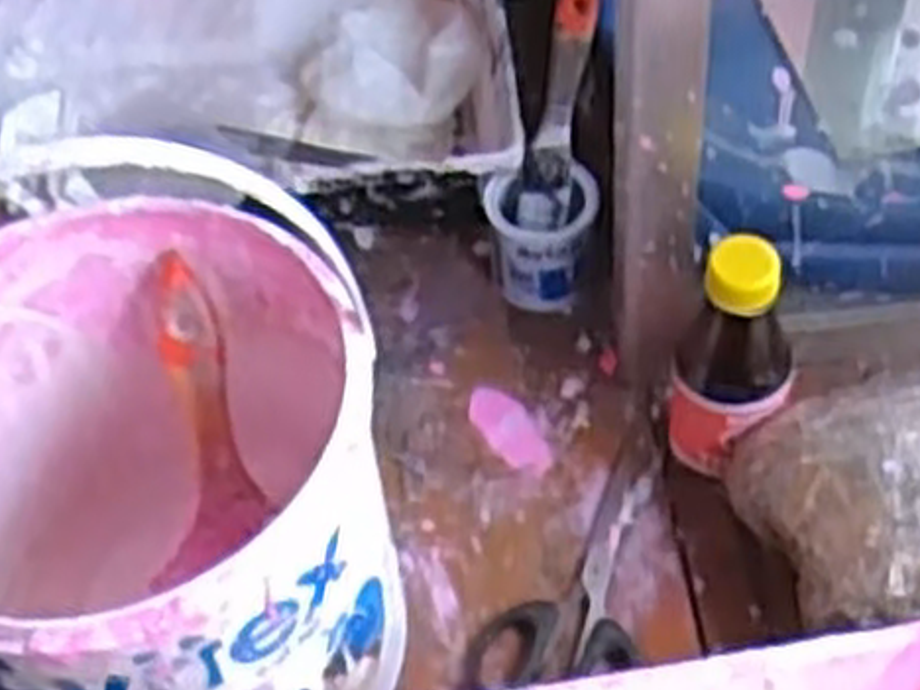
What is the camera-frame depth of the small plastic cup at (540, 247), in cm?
75.0
